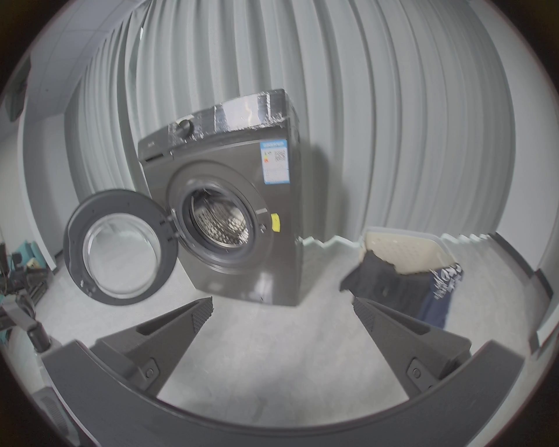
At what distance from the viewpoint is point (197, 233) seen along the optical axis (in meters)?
0.62

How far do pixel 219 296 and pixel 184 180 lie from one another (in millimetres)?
622

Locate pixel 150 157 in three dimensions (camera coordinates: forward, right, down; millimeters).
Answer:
(427, -477, -242)

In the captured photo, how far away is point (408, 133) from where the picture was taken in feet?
2.25

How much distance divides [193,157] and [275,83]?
73.5 centimetres

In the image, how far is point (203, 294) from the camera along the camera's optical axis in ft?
2.54

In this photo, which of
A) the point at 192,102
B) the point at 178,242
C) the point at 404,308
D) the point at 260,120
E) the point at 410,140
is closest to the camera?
the point at 260,120

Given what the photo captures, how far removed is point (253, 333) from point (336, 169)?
0.99m

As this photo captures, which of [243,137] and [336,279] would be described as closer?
[243,137]

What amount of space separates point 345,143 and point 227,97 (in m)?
0.79

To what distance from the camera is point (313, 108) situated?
751mm

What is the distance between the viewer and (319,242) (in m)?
1.14

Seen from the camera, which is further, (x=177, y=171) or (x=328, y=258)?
(x=328, y=258)

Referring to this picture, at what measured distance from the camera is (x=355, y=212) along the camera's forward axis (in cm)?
97.5

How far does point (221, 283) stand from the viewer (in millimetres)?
678

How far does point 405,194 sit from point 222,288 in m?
1.28

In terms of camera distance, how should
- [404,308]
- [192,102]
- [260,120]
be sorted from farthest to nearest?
[192,102] → [404,308] → [260,120]

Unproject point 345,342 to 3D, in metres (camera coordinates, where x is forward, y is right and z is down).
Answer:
(0.494, 0.269, 0.492)

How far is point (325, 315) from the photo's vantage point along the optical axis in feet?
2.05

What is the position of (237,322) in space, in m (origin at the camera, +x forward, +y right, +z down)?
(0.630, -0.204, 0.471)

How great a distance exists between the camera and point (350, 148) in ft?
2.72

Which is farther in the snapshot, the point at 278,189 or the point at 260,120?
the point at 278,189

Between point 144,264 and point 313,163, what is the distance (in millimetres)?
1022
